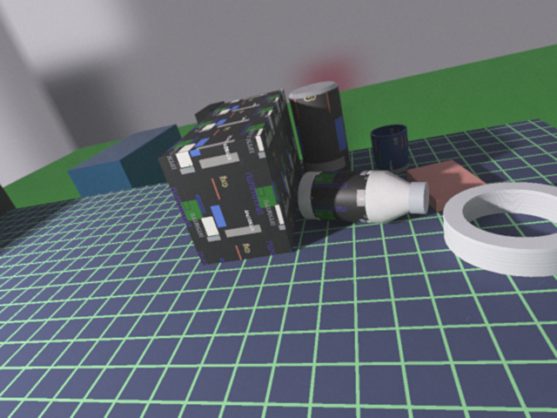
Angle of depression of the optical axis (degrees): 26
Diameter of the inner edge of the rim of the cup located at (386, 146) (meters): 0.042
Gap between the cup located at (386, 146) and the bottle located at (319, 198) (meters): 0.081
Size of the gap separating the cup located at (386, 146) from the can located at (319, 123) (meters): 0.034
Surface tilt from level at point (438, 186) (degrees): 0
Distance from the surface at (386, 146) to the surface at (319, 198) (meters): 0.137
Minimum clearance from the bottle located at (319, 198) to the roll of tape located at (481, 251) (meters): 0.017
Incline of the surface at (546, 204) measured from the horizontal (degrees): 90
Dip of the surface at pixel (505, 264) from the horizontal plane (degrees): 90
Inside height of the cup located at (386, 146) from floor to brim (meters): 0.047
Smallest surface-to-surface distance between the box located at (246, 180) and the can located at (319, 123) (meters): 0.010
